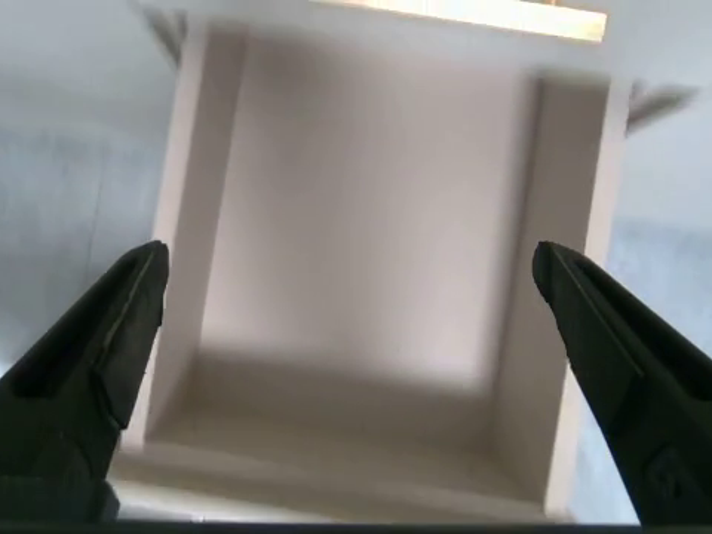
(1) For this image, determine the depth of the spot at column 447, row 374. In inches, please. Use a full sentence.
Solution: Looking through the camera, the spot at column 447, row 374 is about 19.9 inches away.
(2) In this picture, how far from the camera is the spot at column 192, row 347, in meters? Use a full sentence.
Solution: The spot at column 192, row 347 is at a depth of 0.463 meters.
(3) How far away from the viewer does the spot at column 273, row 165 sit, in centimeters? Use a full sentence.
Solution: From the viewpoint of this photo, the spot at column 273, row 165 is 47.5 centimeters away.
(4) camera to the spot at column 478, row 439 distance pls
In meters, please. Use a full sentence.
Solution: From where the picture was taken, the spot at column 478, row 439 is about 0.505 meters away.
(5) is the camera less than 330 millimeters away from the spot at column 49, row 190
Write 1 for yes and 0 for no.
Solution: 0
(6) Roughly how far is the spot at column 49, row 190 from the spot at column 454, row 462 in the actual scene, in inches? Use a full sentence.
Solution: Measured point to point, the spot at column 49, row 190 and the spot at column 454, row 462 are 31.3 inches apart.
